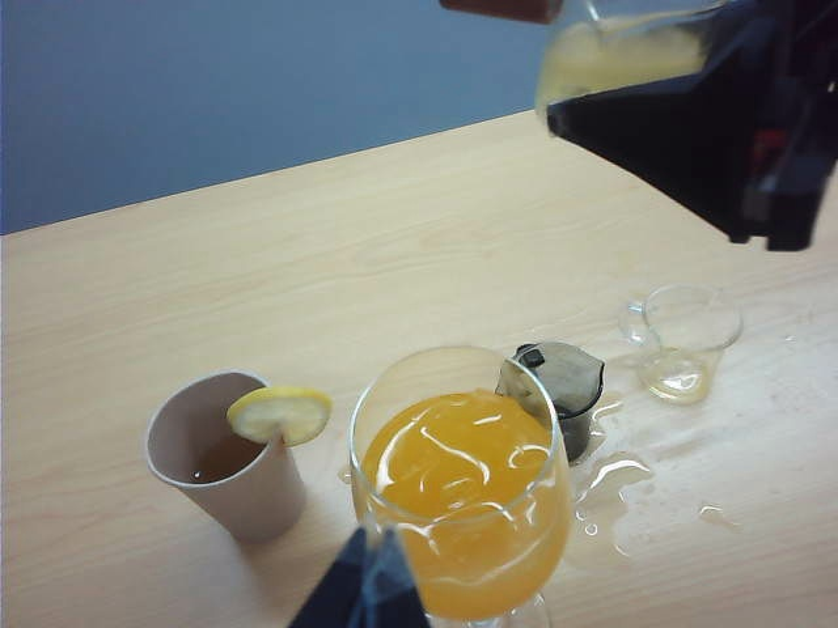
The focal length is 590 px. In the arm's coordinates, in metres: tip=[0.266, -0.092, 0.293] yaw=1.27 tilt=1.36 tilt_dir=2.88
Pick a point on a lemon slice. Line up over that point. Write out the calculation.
Lemon slice: at (278, 414)
Going straight down, the gripper lands: below the picture
Offset right in the picture ≈ -0.096 m
Offset up in the picture ≈ 0.155 m
Picture right, in the arm's axes = (cos(yaw), sin(yaw)) = (cos(1.27), sin(1.27)) = (0.296, 0.955)
Picture up, in the arm's axes = (-sin(yaw), cos(yaw)) = (-0.955, 0.296)
Move = offset right × picture right + offset up × picture up = -0.096 × (0.296, 0.955) + 0.155 × (-0.955, 0.296) = (-0.176, -0.046) m
New position = tip + move = (0.266, -0.092) + (-0.176, -0.046) = (0.090, -0.138) m
Distance to move = √((-0.176)² + (-0.046)²) = 0.182 m
Lined up already (within 0.02 m)? 0.182 ≥ 0.02, so no
